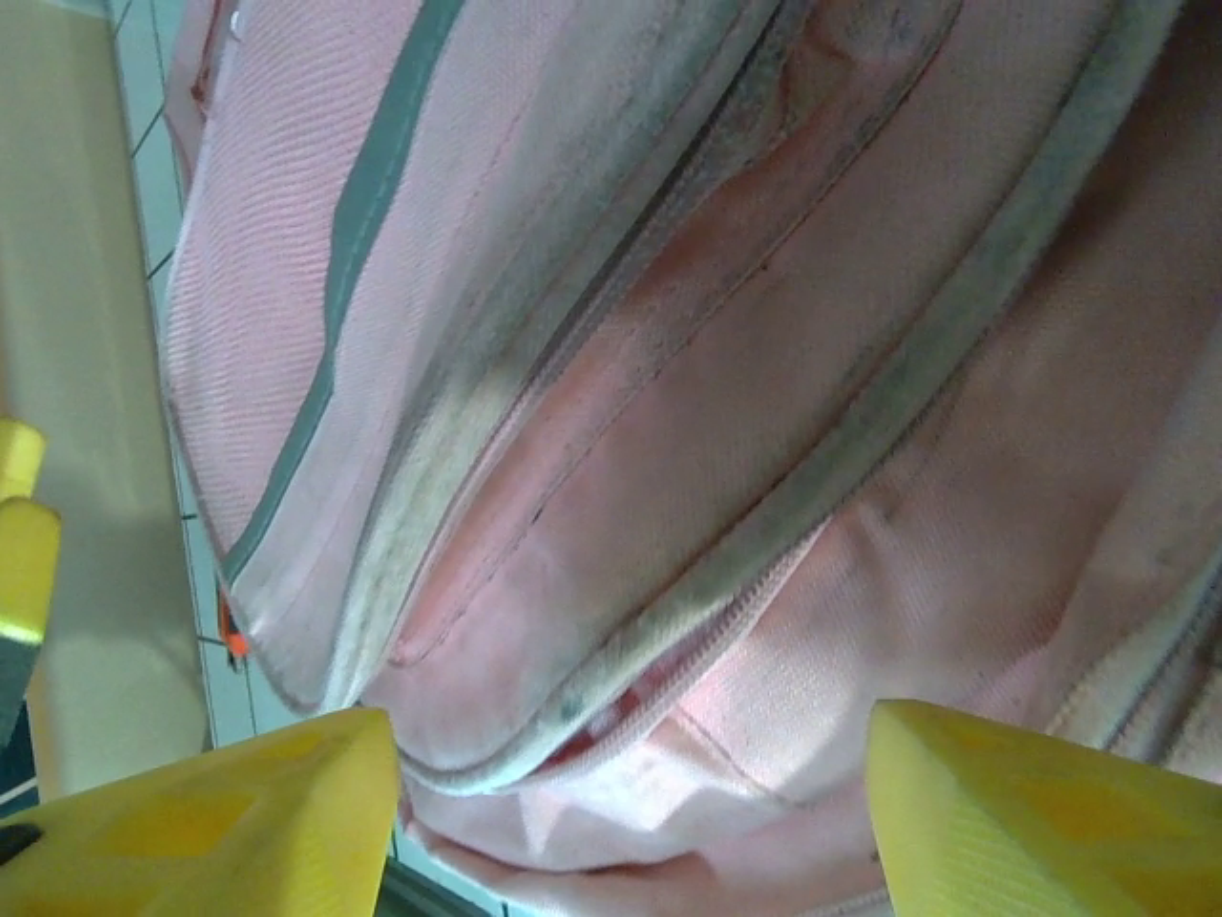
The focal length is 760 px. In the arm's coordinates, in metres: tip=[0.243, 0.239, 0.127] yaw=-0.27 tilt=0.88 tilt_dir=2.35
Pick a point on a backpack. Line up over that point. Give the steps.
Backpack: at (726, 383)
Going straight down, the gripper lands at: (787, 674)
Offset right in the image ≈ -0.001 m
Offset up in the image ≈ 0.044 m
Image right, in the arm's axes = (cos(yaw), sin(yaw)) = (cos(-0.27), sin(-0.27)) = (0.964, -0.267)
Image up, in the arm's axes = (-sin(yaw), cos(yaw)) = (0.267, 0.964)
Move = offset right × image right + offset up × image up = -0.001 × (0.964, -0.267) + 0.044 × (0.267, 0.964) = (0.011, 0.043) m
New position = tip + move = (0.243, 0.239) + (0.011, 0.043) = (0.254, 0.282) m
Length of the move = √(0.011² + 0.043²) = 0.044 m
Lined up already (within 0.02 m)? 0.044 ≥ 0.02, so no
